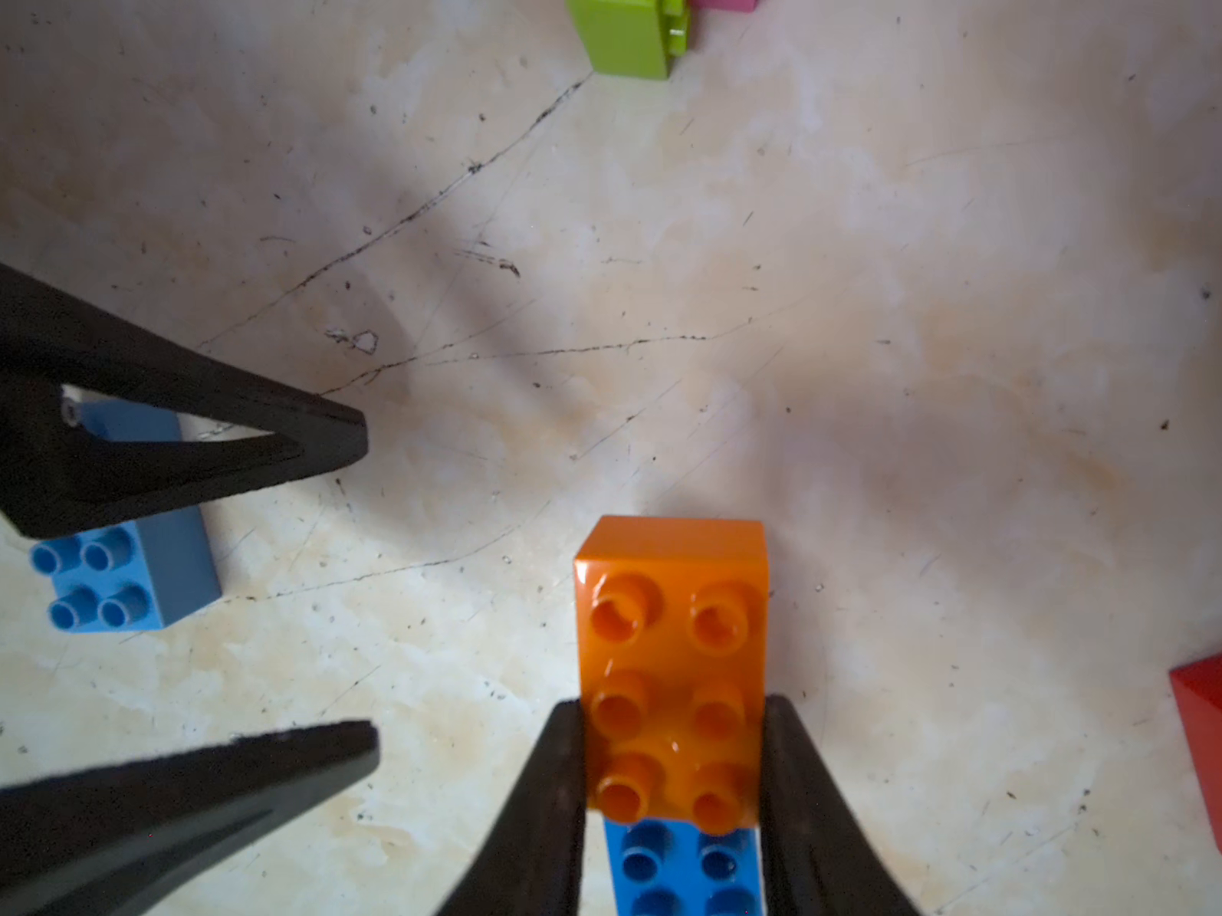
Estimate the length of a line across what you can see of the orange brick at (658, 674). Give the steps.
Real size ≈ 3.0 cm
Edges: (580, 672), (763, 678)
Size in pixels = sqrt((763 - 580)^2 + (678 - 672)^2) = 183 px
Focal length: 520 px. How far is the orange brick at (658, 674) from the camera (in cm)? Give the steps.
Distance from the camera = focal length * real size / size in pixels = 520 * 3.0 / 183 = 8.5 cm
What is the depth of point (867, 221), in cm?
13.7
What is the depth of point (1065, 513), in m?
0.147
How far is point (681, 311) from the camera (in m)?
0.145
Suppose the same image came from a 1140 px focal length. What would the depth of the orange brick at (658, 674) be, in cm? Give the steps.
Distance from the camera = focal length * real size / size in pixels = 1140 * 3.0 / 183 = 18.7 cm
